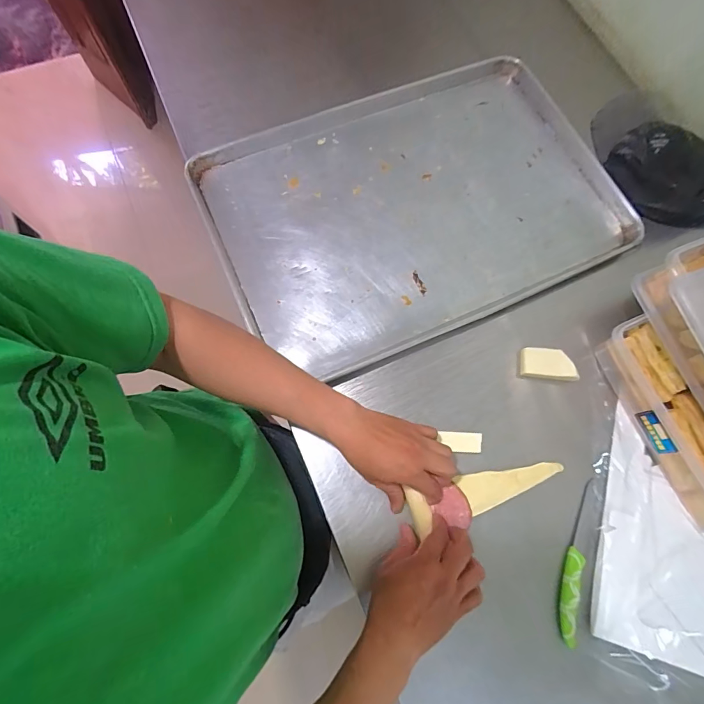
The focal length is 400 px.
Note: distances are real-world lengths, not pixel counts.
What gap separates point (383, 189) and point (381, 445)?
42.1 cm

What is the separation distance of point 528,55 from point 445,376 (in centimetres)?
60.0

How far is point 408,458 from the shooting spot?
438 millimetres

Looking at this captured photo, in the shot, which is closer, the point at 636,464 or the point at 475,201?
the point at 636,464

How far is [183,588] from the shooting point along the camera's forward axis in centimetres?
24.2

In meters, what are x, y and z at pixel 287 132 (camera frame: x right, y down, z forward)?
(-0.104, -0.355, 0.651)

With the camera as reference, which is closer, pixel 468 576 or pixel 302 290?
pixel 468 576

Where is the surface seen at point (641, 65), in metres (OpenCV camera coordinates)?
(0.547, -0.542, 0.760)

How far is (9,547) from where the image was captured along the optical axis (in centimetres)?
16.3

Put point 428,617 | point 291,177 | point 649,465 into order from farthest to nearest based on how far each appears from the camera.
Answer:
point 291,177, point 649,465, point 428,617

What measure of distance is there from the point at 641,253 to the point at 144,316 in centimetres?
72.6

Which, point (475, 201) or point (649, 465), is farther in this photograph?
point (475, 201)

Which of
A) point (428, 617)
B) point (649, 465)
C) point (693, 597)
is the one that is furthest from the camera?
point (649, 465)

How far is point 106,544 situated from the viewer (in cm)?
19.9

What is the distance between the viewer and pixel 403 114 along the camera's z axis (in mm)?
693

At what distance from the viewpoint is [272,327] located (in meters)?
0.573

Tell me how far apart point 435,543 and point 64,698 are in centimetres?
34.3

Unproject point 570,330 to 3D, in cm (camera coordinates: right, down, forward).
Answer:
(33.7, -3.4, 62.0)

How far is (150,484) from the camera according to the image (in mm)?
249

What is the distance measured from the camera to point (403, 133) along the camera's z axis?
0.679 metres

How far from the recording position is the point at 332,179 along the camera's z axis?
0.644 m

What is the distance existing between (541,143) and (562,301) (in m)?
0.282

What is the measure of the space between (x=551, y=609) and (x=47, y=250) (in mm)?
619
